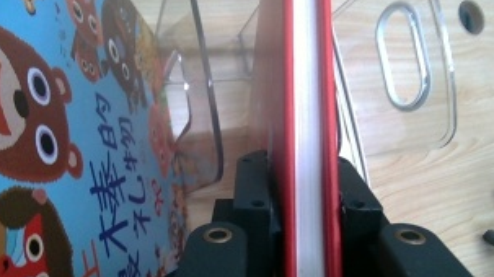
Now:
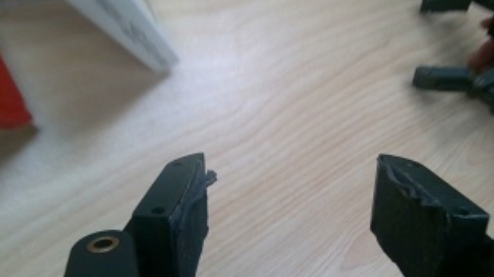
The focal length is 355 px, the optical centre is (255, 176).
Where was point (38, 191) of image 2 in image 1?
out of view
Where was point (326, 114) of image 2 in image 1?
hidden
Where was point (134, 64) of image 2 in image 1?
hidden
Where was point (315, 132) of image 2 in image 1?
hidden
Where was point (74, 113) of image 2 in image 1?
hidden
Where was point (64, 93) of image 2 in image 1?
hidden
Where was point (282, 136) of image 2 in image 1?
hidden
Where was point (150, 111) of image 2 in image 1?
hidden
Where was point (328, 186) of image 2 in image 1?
out of view
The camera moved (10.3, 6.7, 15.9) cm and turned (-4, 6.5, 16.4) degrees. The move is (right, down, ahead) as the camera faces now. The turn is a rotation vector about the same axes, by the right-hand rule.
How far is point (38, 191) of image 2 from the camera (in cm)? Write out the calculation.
In image 1: out of view, so can't triangulate
Depth ≈ 17.5 cm
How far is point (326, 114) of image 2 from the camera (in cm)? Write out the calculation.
In image 1: hidden, so can't triangulate
Depth ≈ 26.2 cm
